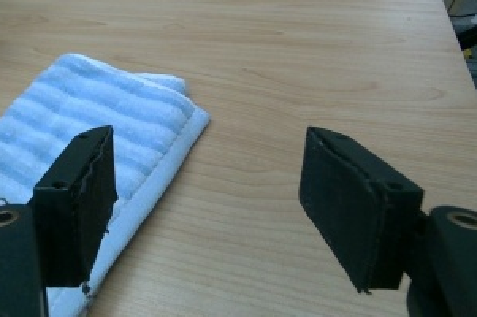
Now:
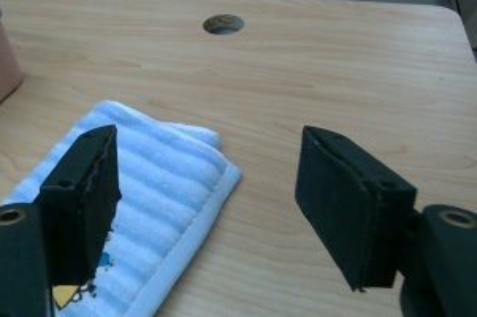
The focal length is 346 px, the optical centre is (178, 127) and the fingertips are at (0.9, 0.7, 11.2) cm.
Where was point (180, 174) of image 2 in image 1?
[145, 119]
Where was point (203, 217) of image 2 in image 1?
[170, 160]
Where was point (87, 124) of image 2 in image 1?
[48, 78]
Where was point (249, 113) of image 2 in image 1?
[218, 61]
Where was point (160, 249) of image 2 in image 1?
[125, 192]
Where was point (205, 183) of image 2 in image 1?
[171, 126]
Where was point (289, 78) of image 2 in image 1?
[258, 27]
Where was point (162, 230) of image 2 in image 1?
[126, 174]
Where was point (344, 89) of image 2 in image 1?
[314, 34]
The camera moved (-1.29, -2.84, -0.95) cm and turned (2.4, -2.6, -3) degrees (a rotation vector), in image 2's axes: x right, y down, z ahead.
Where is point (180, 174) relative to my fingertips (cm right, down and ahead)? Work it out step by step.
Same point in image 1: (145, 119)
Lens distortion: small
With the camera's turn undone = (145, 119) rotated by (-2.4, 2.6, 3) degrees = (161, 132)
Shift in y = 132 - 174 = -42 px
Pixels from centre = 132 - 127 = 5 px
Depth = (focal length × move down - pixels from centre × move ahead) / shift = (346 × (-2.84) - 5 × (-0.95)) / (-42) = (-982.64 - (-4.75)) / (-42) = -977.89 / (-42) = 23.3 cm
Right of the camera = (x - centre x) × depth / focal length = (180 - 178) × 23.3 / 346 = 0.1 cm
Down from the camera = (y - centre y) × depth / focal length = (174 - 127) × 23.3 / 346 = 3.2 cm
From the fingertips = (right, down, depth) - fingertips = (0.1, 3.2, 23.3) - (0.9, 0.7, 11.2) = (-0.8, 2.5, 12.1) cm
Would the fingertips close on that exact spot? no
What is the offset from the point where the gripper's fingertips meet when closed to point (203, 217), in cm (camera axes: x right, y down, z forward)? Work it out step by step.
Same point in image 1: (170, 160)
Lens distortion: small
With the camera's turn undone = (170, 160) rotated by (-2.4, 2.6, 3) degrees = (184, 175)
Shift in y = 175 - 217 = -42 px
Pixels from centre = 175 - 127 = 48 px
Depth = (focal length × move down - pixels from centre × move ahead) / shift = (346 × (-2.84) - 48 × (-0.95)) / (-42) = (-982.64 - (-45.6)) / (-42) = -937.04 / (-42) = 22.3 cm
Right of the camera = (x - centre x) × depth / focal length = (203 - 178) × 22.3 / 346 = 1.6 cm
Down from the camera = (y - centre y) × depth / focal length = (217 - 127) × 22.3 / 346 = 5.8 cm
From the fingertips = (right, down, depth) - fingertips = (1.6, 5.8, 22.3) - (0.9, 0.7, 11.2) = (0.7, 5.1, 11.1) cm
Would the fingertips close on that exact spot? no
